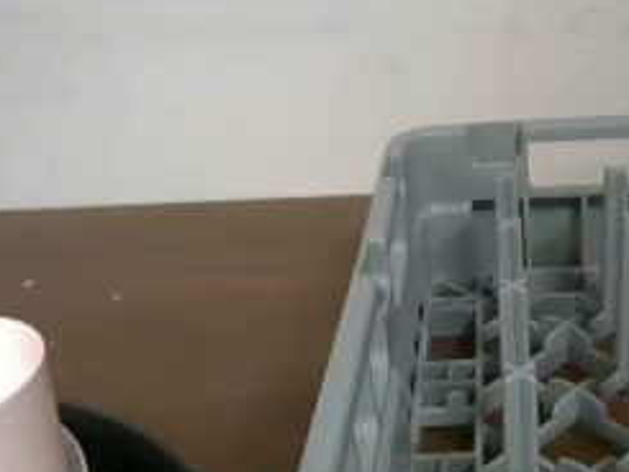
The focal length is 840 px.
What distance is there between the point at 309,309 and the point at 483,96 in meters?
0.212

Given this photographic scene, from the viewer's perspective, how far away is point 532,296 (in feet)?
1.449

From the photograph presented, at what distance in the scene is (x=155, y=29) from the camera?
2.043 ft

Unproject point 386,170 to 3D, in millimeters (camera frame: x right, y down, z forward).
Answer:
(36, -31, 402)

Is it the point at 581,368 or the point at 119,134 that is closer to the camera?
the point at 581,368

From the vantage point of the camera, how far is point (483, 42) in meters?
0.578

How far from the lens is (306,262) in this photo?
558 mm

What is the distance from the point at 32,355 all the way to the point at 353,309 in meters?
0.121

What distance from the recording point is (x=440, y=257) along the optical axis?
1.539ft

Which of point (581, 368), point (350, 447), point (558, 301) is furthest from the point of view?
point (558, 301)

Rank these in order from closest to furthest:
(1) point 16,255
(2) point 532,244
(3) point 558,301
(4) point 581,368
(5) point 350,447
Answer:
(5) point 350,447 < (4) point 581,368 < (3) point 558,301 < (2) point 532,244 < (1) point 16,255

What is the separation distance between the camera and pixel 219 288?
1.777ft

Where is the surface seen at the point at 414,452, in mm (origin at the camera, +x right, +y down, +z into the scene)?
(42, 91, 343)

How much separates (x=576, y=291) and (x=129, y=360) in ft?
0.820

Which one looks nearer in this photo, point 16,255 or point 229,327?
point 229,327

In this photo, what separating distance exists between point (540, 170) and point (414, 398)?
171mm

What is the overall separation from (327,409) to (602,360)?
0.636 feet

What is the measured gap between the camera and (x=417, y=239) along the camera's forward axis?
44.9cm

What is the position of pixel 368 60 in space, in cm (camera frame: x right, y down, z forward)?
(4.1, -12.4, 60.1)

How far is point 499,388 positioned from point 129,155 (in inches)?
15.54

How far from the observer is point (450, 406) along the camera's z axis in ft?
1.210

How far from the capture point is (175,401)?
436 mm

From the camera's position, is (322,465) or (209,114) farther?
(209,114)
